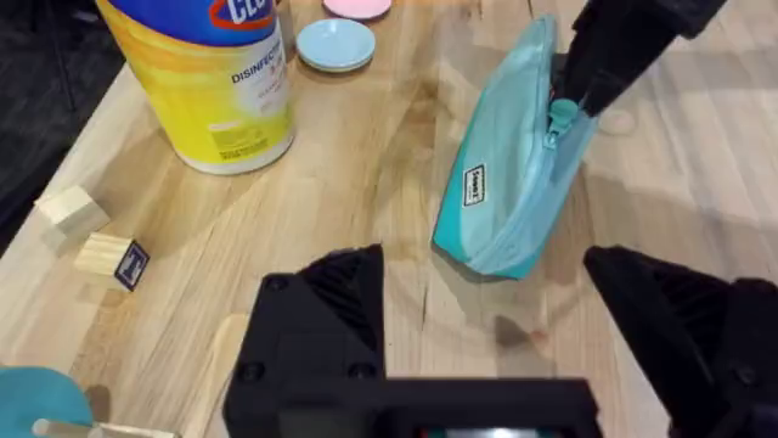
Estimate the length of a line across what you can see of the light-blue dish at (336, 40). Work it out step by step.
Actual span ≈ 7.9 cm
Edges: (297, 45), (375, 45)
Span in the image = 375 - 297 = 78 px
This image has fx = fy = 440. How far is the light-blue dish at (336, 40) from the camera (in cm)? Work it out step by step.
Depth = focal length * actual span / span in the image = 440 * 7.9 / 78 = 44.6 cm
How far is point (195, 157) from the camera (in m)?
0.356
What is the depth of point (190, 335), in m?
0.304
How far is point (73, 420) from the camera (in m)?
0.235
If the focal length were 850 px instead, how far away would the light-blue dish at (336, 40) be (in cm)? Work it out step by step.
Depth = focal length * actual span / span in the image = 850 * 7.9 / 78 = 86.1 cm
